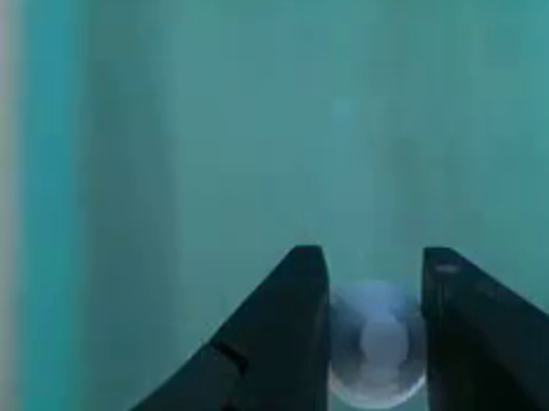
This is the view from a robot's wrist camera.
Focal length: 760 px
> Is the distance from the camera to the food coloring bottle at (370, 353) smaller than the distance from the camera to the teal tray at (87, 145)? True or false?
true
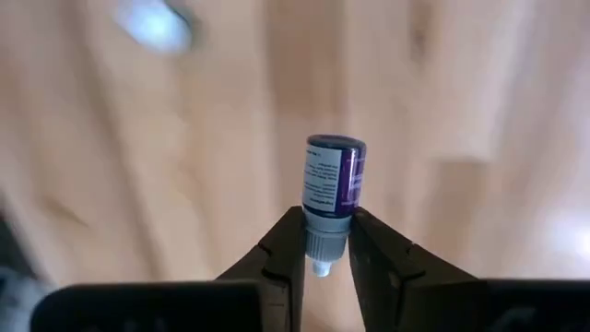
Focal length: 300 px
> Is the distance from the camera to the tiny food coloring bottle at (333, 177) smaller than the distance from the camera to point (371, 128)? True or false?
true
